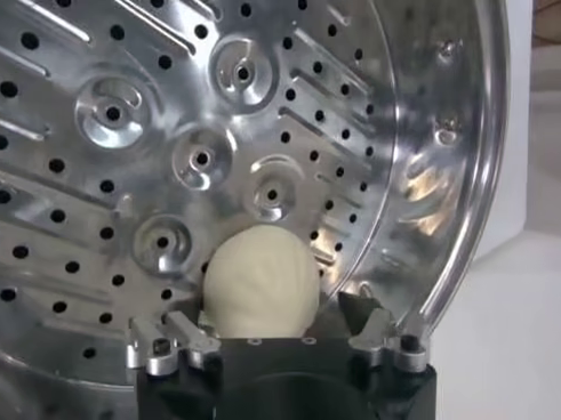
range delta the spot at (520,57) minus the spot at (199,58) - 359 millimetres.
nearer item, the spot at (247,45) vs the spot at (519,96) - The spot at (247,45).
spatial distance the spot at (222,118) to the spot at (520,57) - 529 millimetres.
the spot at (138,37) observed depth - 175 millimetres.
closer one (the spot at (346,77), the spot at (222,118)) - The spot at (222,118).
